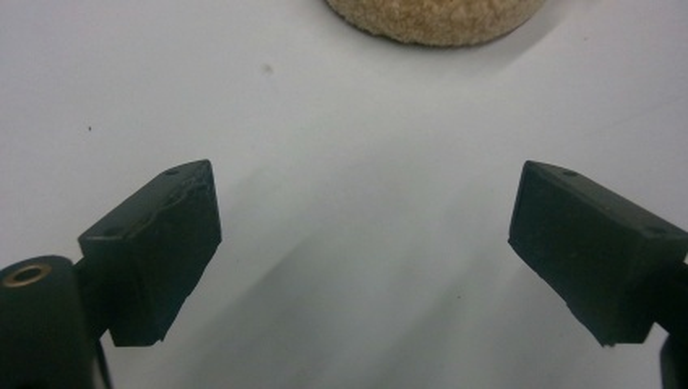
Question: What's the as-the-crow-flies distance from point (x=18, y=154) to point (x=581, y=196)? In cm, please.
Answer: 19.3 cm

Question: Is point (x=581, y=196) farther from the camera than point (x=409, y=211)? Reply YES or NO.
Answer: NO

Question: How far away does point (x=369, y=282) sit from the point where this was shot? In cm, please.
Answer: 11.7 cm

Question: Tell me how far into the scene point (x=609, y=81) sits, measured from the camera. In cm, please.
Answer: 16.6 cm

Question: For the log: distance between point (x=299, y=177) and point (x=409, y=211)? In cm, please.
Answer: 4.4 cm

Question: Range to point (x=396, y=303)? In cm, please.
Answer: 11.4 cm

